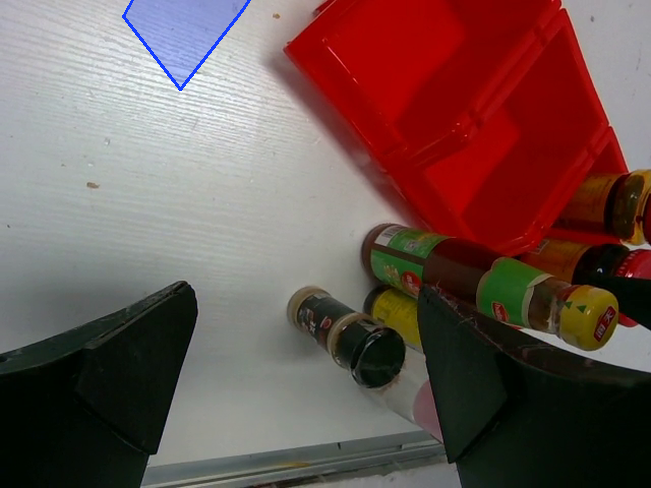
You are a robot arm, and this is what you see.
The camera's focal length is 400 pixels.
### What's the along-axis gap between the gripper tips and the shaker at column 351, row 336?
3.7 centimetres

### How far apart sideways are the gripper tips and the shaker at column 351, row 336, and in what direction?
right by 2.7 centimetres

